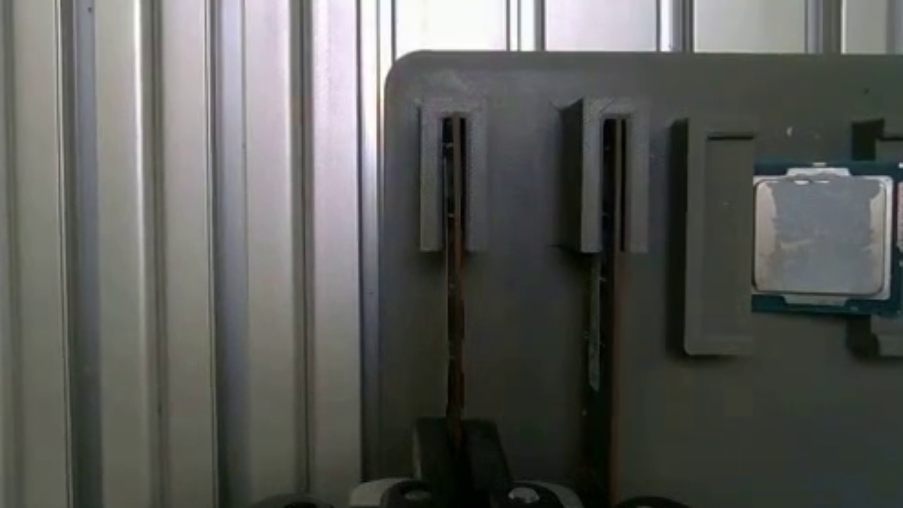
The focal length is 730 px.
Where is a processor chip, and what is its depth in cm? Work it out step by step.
Position in the image: (830, 220)
Edges: (827, 310), (829, 162)
Apparent size = √((829 - 827)² + (310 - 162)²) = 148 px
Physical size ≈ 3.6 cm
Distance from the camera = focal length · physical size / apparent size = 730 · 3.6 / 148 = 17.8 cm
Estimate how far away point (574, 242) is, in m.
0.169
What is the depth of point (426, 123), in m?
0.166
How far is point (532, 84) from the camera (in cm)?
18.1
